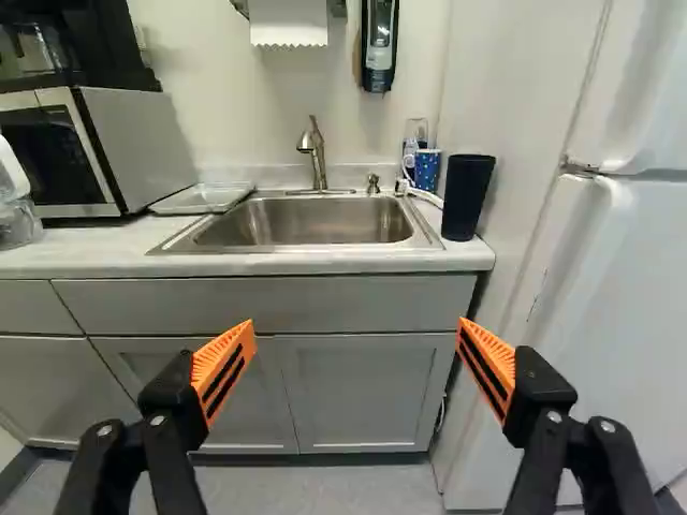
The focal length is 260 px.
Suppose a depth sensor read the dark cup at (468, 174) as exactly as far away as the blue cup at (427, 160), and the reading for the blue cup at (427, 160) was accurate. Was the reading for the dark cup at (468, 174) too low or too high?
too high
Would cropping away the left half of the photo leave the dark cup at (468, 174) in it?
yes
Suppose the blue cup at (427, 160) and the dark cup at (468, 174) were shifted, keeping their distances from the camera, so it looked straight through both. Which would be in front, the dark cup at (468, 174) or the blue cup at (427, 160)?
the dark cup
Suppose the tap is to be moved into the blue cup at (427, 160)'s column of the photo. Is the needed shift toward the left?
no
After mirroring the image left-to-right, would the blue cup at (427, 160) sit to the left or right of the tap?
left
